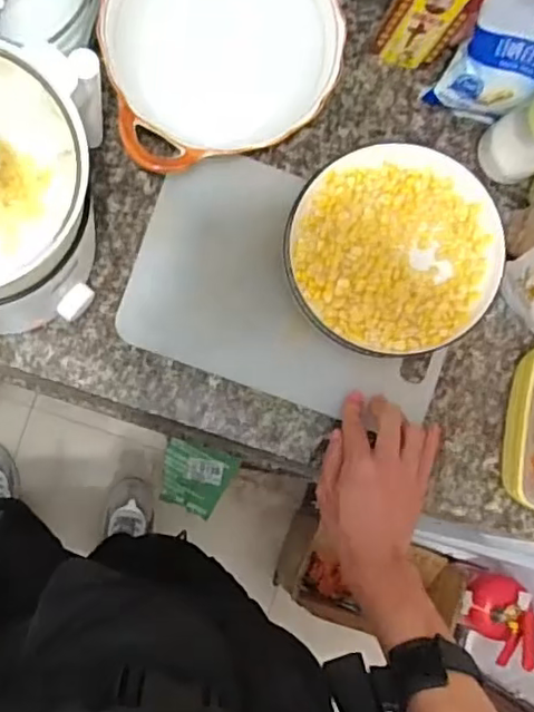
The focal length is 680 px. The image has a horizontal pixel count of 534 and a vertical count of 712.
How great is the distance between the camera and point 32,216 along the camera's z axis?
0.498 m

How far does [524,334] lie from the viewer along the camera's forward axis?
27.11 inches

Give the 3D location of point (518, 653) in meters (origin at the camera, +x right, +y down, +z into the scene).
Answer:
(0.403, 0.488, 1.130)

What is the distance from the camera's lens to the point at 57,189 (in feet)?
1.640

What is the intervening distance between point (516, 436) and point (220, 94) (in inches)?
15.81

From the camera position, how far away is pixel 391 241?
63.7 centimetres

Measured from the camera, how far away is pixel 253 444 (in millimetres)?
626

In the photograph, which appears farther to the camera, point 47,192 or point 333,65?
point 333,65

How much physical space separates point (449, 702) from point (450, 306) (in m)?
0.324

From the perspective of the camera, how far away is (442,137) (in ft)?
2.306

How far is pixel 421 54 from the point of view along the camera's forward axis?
26.73 inches

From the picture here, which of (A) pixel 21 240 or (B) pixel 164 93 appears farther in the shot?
(B) pixel 164 93

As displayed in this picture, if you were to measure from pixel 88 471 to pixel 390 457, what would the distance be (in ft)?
2.904

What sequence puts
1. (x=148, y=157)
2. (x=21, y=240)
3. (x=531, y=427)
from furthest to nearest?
(x=531, y=427), (x=148, y=157), (x=21, y=240)

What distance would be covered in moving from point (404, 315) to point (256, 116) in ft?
0.714

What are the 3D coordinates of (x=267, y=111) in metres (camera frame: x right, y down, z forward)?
(-0.005, -0.210, 0.630)

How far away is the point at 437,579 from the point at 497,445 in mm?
678

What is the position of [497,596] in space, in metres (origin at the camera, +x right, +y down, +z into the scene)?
(0.385, 0.415, 1.189)

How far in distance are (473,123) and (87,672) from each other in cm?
59.8

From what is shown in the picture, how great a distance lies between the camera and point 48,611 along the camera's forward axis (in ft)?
1.543

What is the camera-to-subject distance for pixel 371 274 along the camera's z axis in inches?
24.51

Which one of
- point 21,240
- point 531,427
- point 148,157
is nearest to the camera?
point 21,240
